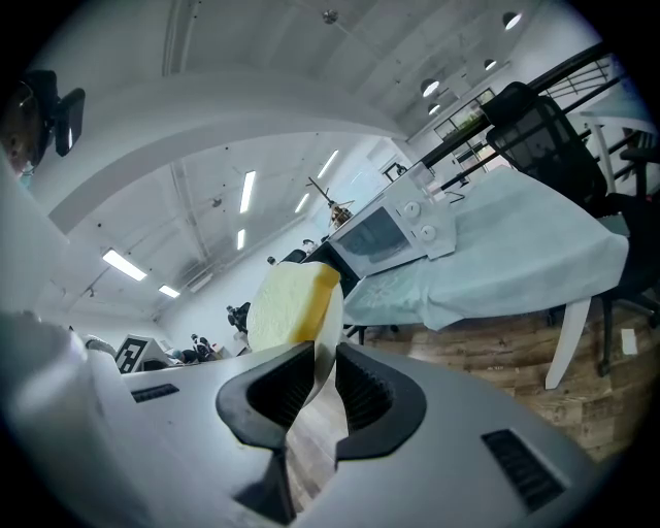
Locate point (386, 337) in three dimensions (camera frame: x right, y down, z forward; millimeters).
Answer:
(503, 645, 1239)

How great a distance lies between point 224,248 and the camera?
15.315 ft

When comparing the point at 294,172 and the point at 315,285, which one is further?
the point at 294,172

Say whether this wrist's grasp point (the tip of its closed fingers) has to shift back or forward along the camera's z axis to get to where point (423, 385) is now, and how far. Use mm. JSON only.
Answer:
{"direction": "back", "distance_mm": 58}

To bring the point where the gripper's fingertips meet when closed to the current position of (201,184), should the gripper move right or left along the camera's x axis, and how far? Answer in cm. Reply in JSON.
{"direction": "left", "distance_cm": 255.9}

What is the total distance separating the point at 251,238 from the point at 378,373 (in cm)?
594.7

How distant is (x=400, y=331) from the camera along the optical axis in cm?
118.0

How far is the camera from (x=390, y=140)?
384.0 cm

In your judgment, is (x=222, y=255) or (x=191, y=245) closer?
(x=191, y=245)

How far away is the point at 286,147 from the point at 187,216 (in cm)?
283.0

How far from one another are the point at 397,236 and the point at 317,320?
18.01 inches

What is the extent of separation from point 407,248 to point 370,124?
3500 millimetres

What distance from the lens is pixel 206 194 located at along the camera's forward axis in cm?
273.6

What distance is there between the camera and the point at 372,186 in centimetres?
480.8

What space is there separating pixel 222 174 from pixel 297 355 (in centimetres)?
395.6

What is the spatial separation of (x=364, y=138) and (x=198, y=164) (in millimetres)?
4784

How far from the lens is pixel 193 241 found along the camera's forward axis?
3.309m

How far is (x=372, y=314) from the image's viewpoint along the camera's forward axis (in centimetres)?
51.1

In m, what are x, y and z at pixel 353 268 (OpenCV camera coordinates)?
(0.110, 0.022, 0.689)

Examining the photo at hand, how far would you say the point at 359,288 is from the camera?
2.169 feet

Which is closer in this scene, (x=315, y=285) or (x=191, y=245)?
(x=315, y=285)

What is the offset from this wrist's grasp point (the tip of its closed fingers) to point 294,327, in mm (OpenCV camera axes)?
(-19, -5, 6)

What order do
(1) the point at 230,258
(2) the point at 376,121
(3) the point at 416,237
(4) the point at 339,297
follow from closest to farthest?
1. (4) the point at 339,297
2. (3) the point at 416,237
3. (2) the point at 376,121
4. (1) the point at 230,258

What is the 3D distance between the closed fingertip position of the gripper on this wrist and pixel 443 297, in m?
0.335

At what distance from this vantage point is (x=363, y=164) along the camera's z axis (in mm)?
4628

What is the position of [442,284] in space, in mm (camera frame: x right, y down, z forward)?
(268, 48, 316)

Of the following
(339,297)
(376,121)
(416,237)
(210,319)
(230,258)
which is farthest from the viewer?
(230,258)
